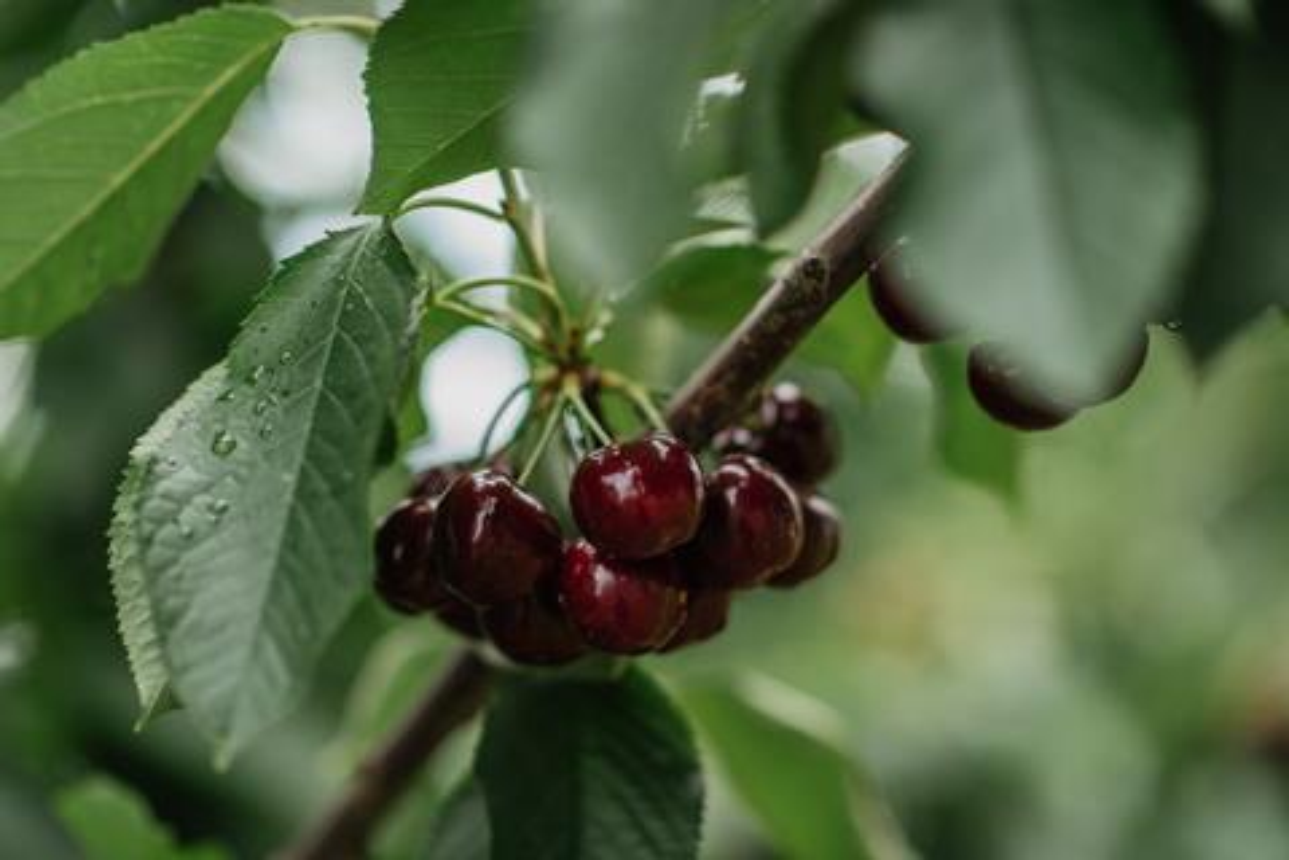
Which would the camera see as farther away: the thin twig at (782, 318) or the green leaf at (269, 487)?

the thin twig

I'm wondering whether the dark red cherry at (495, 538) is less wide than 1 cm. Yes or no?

no

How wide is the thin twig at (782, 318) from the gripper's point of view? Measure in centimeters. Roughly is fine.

1 cm

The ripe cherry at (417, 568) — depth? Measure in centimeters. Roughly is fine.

57 cm

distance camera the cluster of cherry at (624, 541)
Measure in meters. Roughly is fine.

0.53 m

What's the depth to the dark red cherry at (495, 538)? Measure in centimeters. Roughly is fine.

53 cm

